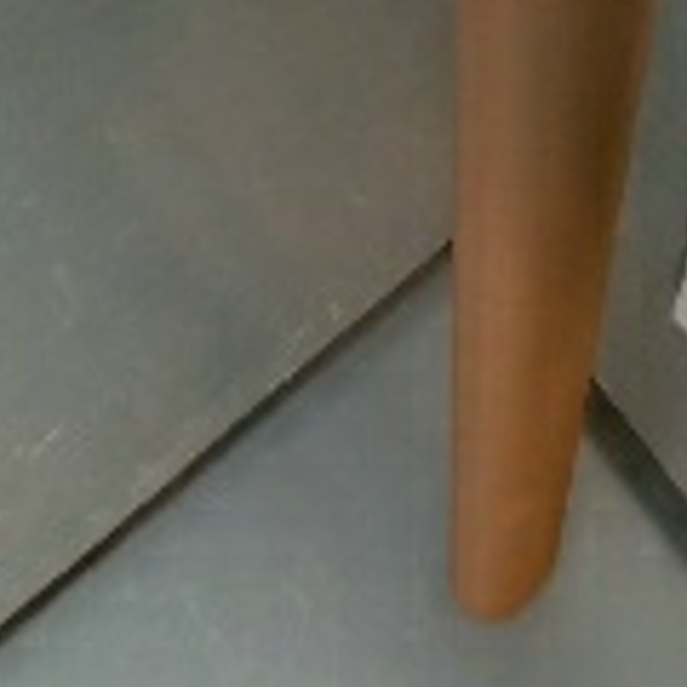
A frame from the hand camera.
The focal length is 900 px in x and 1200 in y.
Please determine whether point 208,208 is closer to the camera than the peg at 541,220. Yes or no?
No

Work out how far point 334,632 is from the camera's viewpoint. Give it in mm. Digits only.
227

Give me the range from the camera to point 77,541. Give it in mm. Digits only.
234

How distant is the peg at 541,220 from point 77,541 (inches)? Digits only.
6.0

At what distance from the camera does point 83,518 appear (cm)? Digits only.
23.4

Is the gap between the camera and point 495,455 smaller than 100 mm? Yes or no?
No

